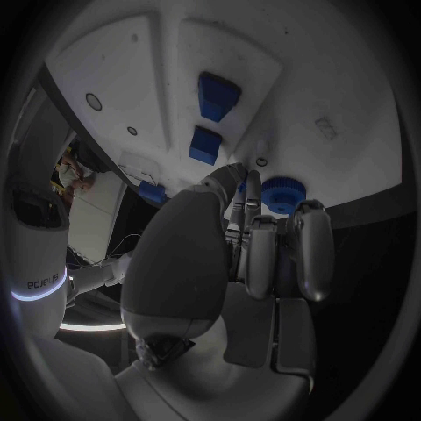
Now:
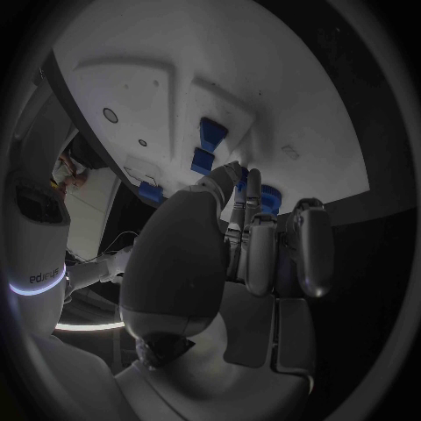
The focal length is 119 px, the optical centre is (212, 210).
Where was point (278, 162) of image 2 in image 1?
[308, 144]
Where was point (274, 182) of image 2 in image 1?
[298, 174]
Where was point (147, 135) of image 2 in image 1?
[136, 120]
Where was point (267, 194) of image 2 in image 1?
[287, 188]
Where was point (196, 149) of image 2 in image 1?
[197, 128]
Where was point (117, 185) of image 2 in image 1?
[125, 187]
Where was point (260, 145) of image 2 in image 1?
[285, 117]
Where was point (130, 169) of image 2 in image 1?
[124, 167]
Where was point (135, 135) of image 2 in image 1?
[123, 122]
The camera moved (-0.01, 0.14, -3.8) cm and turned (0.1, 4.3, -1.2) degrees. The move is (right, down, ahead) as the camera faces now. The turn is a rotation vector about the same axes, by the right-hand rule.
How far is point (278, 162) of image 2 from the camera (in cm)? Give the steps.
Match in image 1: (308, 144)
Lens distortion: too large to triangulate
Depth by eye ~ 11.5 cm
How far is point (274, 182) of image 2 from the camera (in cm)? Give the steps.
Match in image 1: (298, 174)
Lens distortion: too large to triangulate
Depth by eye ~ 14.8 cm
